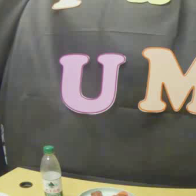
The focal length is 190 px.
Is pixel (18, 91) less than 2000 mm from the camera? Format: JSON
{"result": true}

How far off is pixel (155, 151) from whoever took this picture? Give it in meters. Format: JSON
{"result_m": 0.780}

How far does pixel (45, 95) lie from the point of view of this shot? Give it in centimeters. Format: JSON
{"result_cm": 92.2}

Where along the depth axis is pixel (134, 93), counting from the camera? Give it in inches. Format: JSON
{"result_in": 32.5}

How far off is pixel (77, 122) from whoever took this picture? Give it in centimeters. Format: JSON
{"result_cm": 88.1}

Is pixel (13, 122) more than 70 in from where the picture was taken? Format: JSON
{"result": false}

